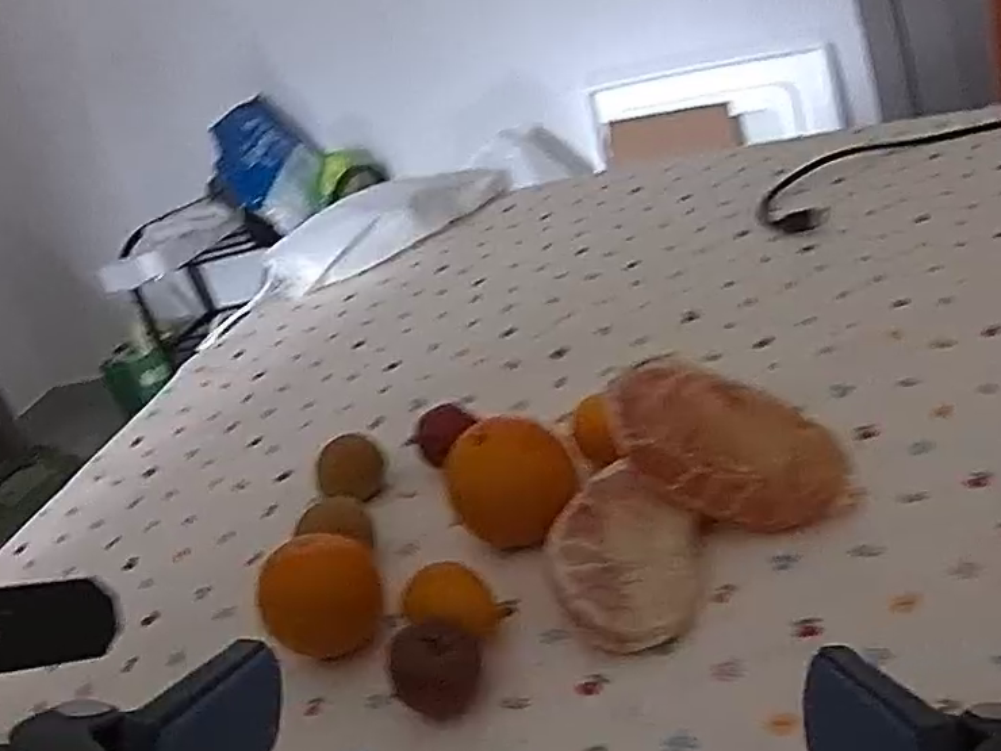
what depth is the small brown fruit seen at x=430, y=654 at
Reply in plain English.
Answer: Looks like 25 centimetres.
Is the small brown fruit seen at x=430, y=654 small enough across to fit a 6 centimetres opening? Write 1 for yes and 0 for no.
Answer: 1
